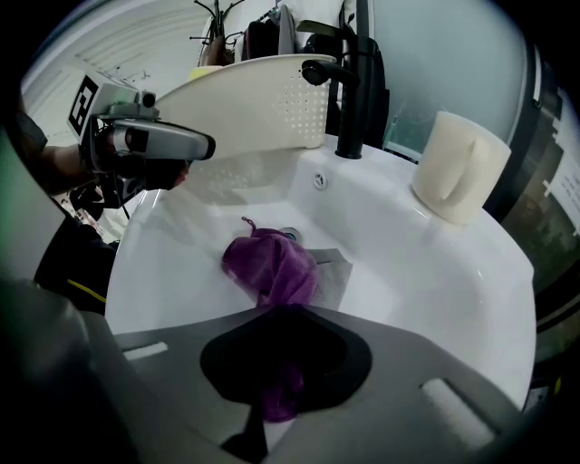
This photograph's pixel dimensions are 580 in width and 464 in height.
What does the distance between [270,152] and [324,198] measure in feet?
0.435

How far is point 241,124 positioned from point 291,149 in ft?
0.304

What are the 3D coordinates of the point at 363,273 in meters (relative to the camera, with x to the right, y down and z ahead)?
(0.106, 0.054, 0.179)

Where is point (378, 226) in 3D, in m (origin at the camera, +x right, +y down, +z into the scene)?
(0.108, -0.011, 0.150)

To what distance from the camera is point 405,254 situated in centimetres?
12.7

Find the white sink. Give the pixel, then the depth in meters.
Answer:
[408, 272], 0.128 meters

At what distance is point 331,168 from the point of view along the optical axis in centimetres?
18.5

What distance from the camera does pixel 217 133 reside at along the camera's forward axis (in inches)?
6.92

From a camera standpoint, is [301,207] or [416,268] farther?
[301,207]

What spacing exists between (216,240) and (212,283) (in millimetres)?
89

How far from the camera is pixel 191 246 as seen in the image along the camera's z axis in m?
0.244

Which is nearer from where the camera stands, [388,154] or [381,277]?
[381,277]

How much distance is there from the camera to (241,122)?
169mm

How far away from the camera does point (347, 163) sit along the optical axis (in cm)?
18.3

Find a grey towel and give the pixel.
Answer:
[333,272]

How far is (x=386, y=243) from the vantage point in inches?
5.74

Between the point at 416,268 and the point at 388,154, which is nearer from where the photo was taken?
the point at 416,268

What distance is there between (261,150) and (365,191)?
179 mm

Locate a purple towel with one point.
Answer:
(272, 263)

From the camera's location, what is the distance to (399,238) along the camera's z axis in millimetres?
131
